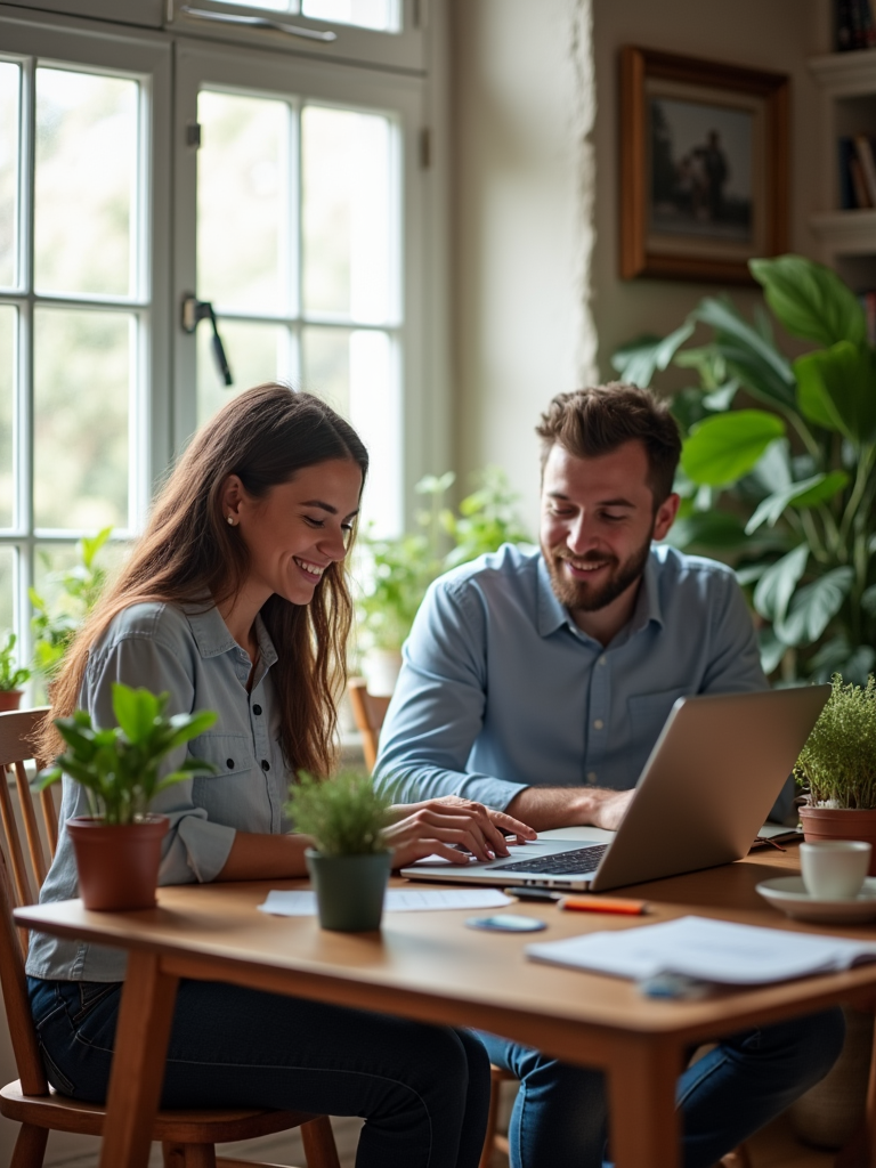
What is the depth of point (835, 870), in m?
2.612
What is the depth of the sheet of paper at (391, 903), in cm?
269.8
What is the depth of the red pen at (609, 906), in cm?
263.4
